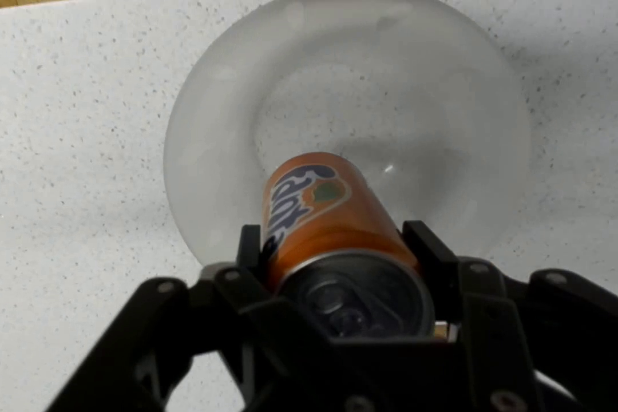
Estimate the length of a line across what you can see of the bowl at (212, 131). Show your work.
Real size ≈ 19.9 cm
Edges: (166, 134), (529, 124)
Size in the image = √((529 − 166)² + (134 − 124)²) = 363 px
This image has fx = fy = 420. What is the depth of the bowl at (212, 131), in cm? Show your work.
Depth = focal length × real size ÷ size in the image = 420 × 19.9 ÷ 363 = 23.0 cm
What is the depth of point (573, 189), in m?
0.322
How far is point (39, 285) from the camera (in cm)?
39.0
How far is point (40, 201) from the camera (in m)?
0.352
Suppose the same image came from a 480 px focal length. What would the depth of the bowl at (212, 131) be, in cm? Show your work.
Depth = focal length × real size ÷ size in the image = 480 × 19.9 ÷ 363 = 26.3 cm
